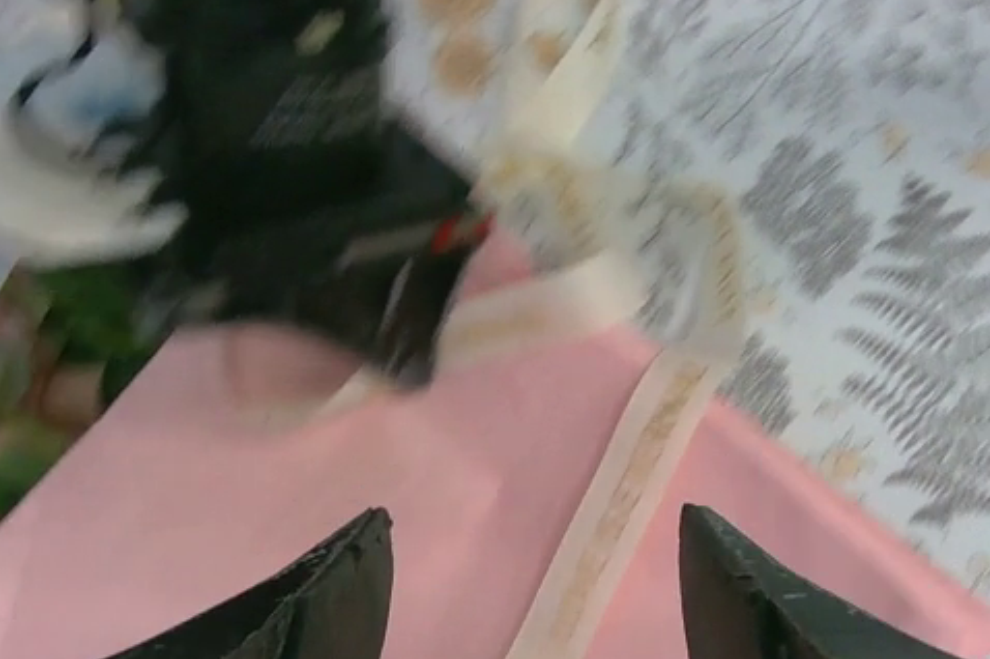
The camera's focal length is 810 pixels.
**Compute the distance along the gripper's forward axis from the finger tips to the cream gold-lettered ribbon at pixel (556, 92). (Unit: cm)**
28.2

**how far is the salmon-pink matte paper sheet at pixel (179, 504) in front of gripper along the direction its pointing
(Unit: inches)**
3.6

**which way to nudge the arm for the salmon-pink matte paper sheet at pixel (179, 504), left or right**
left

